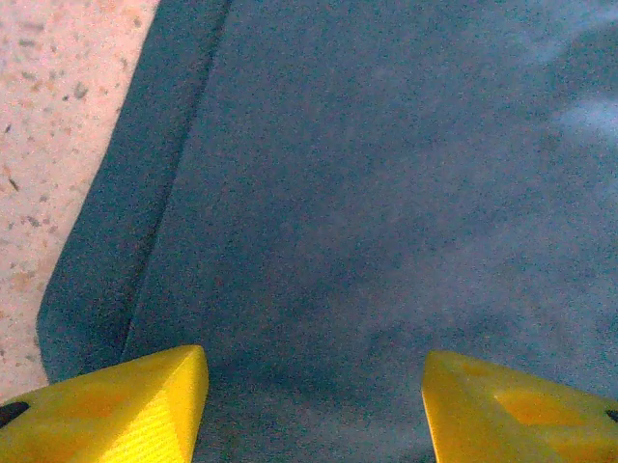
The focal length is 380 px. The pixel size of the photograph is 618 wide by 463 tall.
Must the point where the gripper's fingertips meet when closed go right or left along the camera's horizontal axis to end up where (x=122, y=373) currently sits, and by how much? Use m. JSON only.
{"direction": "left", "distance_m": 0.039}

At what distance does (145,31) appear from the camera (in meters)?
0.09

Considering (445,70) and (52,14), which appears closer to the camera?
(52,14)

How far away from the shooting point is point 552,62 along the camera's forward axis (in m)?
0.12

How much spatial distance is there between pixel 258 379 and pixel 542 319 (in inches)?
3.85

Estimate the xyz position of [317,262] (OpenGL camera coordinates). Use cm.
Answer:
(0.2, -0.9, -11.0)

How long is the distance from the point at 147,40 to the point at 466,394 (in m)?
0.11

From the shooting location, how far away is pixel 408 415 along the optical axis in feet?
0.40

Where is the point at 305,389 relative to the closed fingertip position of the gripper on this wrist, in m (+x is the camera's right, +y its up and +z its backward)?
(-0.002, -0.013, -0.020)

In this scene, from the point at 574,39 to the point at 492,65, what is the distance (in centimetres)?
3.1

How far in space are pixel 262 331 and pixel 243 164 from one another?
48 millimetres

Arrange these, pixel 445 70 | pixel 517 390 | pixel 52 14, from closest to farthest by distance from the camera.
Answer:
pixel 517 390, pixel 52 14, pixel 445 70

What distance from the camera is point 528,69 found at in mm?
118

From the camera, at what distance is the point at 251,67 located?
101 millimetres

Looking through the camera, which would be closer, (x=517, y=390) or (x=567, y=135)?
(x=517, y=390)

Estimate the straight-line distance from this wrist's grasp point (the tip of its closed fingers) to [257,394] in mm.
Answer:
27

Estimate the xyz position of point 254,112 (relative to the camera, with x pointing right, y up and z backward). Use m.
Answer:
(-0.015, 0.032, -0.102)

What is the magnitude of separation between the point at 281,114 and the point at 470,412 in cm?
8.3

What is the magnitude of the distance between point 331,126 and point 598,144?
0.10 m

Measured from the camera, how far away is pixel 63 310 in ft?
0.32

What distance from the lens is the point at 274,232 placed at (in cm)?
10.6

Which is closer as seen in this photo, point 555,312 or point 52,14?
point 52,14

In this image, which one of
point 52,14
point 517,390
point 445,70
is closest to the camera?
point 517,390

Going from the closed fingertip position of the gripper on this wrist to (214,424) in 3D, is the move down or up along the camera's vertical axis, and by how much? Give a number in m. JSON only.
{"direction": "down", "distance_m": 0.022}

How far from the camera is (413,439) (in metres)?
0.12

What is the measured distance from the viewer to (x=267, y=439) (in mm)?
112

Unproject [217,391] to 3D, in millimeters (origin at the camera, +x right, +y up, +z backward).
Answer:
(-26, -46, -107)
